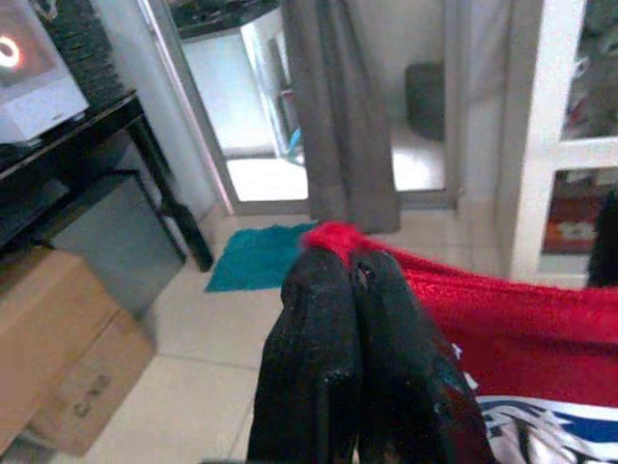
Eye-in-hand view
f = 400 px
Is the spot at pixel (297, 287) nearer to the point the photo was taken from than the spot at pixel (25, 21)?
A: Yes
B: No
=> A
Which is closer to the camera if you compare the spot at pixel (373, 279) and the spot at pixel (50, 417)?
A: the spot at pixel (373, 279)
B: the spot at pixel (50, 417)
=> A
What's the z-distance of the spot at pixel (459, 37) from the camera?
A: 1068 mm
B: 1929 mm
=> A
how far the spot at pixel (547, 77) from the spot at pixel (25, 21)
A: 1625 mm
B: 1044 mm
=> B
Determine the distance from the spot at pixel (373, 279) to the spot at pixel (297, 287).
A: 26 mm
B: 45 mm
C: 15 mm
=> C
If I'm looking through this camera, how far away is the spot at pixel (547, 77)?
A: 2730 mm
B: 716 mm
C: 1398 mm
D: 5331 mm
=> B
Depth reading at the spot at pixel (347, 165)?
A: 661 mm
B: 1143 mm
C: 1978 mm
=> B
